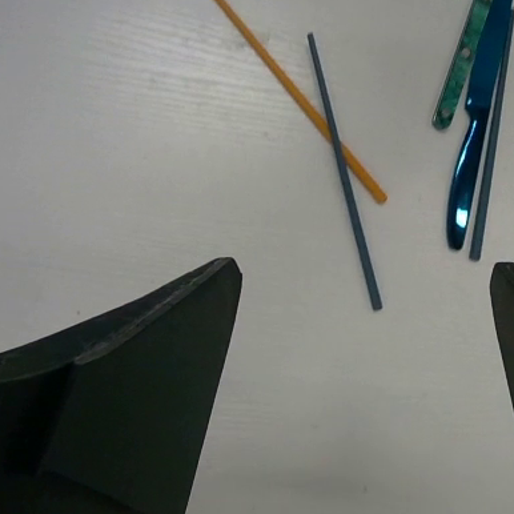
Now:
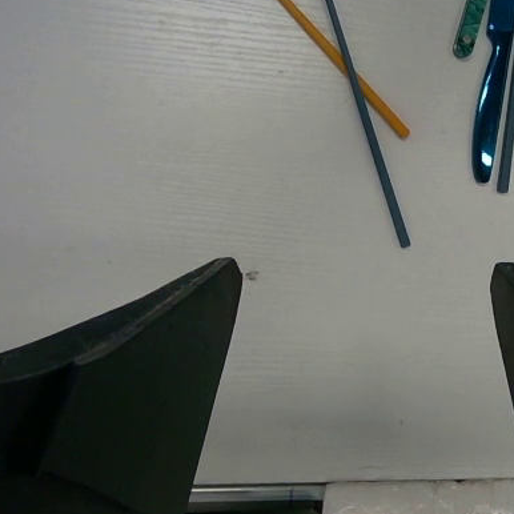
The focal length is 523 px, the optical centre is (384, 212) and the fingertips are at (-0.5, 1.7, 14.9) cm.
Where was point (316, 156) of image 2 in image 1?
[295, 217]
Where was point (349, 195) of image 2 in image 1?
[325, 256]
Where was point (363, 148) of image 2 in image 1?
[342, 212]
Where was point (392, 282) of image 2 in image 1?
[363, 345]
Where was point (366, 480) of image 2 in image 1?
out of view
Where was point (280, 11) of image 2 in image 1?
[269, 76]
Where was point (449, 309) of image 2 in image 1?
[419, 374]
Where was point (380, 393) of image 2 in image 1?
[346, 458]
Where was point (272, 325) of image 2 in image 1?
[240, 385]
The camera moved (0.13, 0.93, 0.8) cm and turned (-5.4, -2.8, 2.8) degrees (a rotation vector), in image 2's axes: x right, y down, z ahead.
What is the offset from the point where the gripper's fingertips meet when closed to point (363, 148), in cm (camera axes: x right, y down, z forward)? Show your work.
Match in image 1: (342, 212)
Lens distortion: small
Without the rotation = (342, 212) rotated by (5.4, 2.8, -2.8) degrees = (366, 164)
Parallax in y = 164 - 148 = 16 px
Pixels from centre = 164 - 212 = -48 px
Depth = (focal length · move down - pixels from centre · move ahead) / parallax = (523 · 0.93 - (-48) · 0.8) / 16 = (486.39 - (-38.4)) / 16 = 524.79 / 16 = 32.8 cm
Right of the camera = (x - centre x) · depth / focal length = (363 - 384) · 32.8 / 523 = -1.3 cm
Down from the camera = (y - centre y) · depth / focal length = (148 - 212) · 32.8 / 523 = -4.0 cm
Offset = (right, down, depth) - fingertips = (-1.3, -4.0, 32.8) - (-0.5, 1.7, 14.9) = (-0.8, -5.7, 17.9) cm
Between the fingers? no
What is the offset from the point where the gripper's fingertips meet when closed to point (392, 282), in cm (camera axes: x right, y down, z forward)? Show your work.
Match in image 1: (363, 345)
Lens distortion: small
Without the rotation = (363, 345) rotated by (5.4, 2.8, -2.8) degrees = (394, 294)
Parallax in y = 294 - 282 = 12 px
Pixels from centre = 294 - 212 = 82 px
Depth = (focal length · move down - pixels from centre · move ahead) / parallax = (523 · 0.93 - 82 · 0.8) / 12 = (486.39 - 65.6) / 12 = 420.79 / 12 = 35.1 cm
Right of the camera = (x - centre x) · depth / focal length = (392 - 384) · 35.1 / 523 = 0.5 cm
Down from the camera = (y - centre y) · depth / focal length = (282 - 212) · 35.1 / 523 = 4.7 cm
Offset = (right, down, depth) - fingertips = (0.5, 4.7, 35.1) - (-0.5, 1.7, 14.9) = (1.0, 3.0, 20.2) cm
Between the fingers? no
